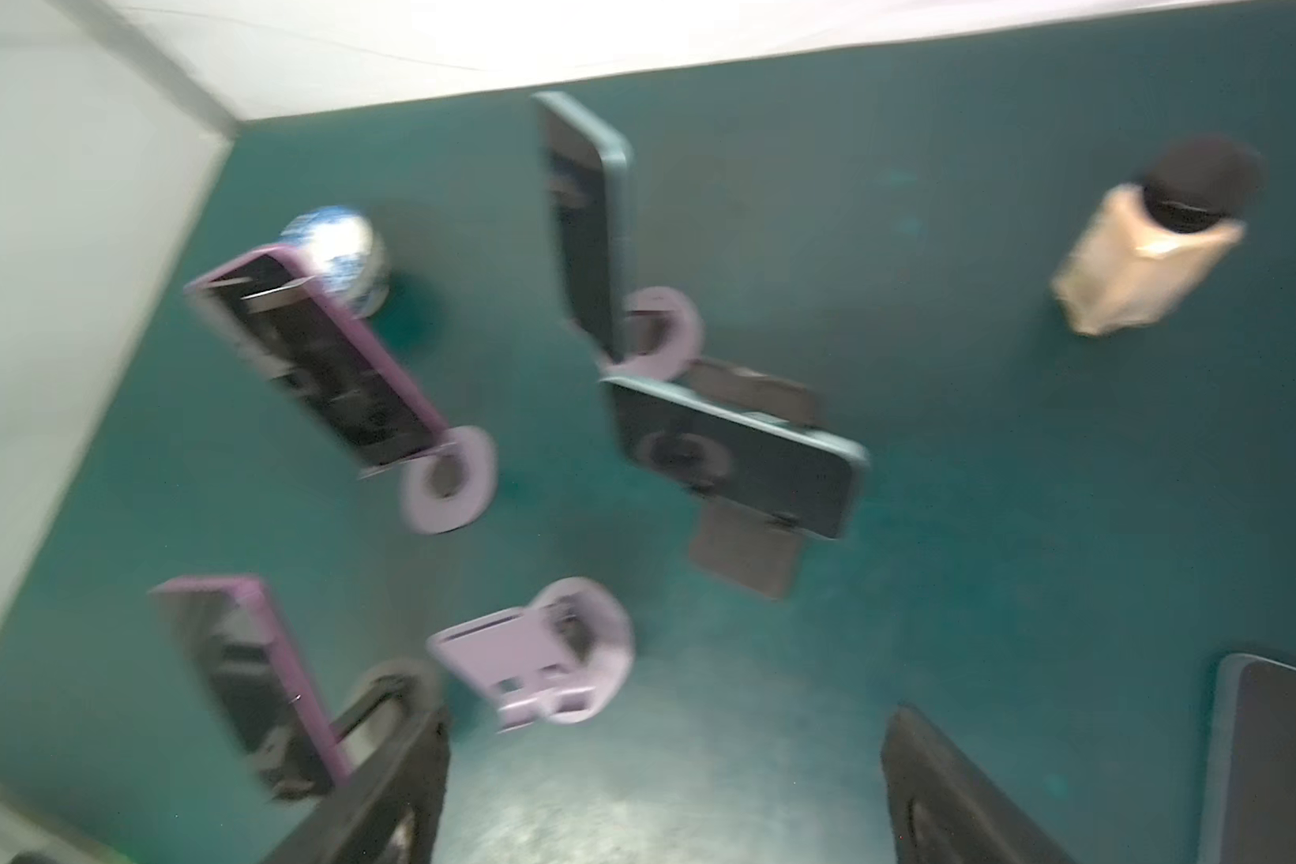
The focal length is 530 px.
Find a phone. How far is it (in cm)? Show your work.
Location: (741, 456)
Edges: (614, 414), (856, 495)
Size in pixels = √((856 − 614)² + (495 − 414)²) = 255 px
Physical size ≈ 13.9 cm
Distance from the camera = focal length × physical size ÷ size in pixels = 530 × 13.9 ÷ 255 = 28.9 cm
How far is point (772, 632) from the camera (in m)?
0.33
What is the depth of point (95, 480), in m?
0.57
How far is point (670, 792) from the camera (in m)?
0.32
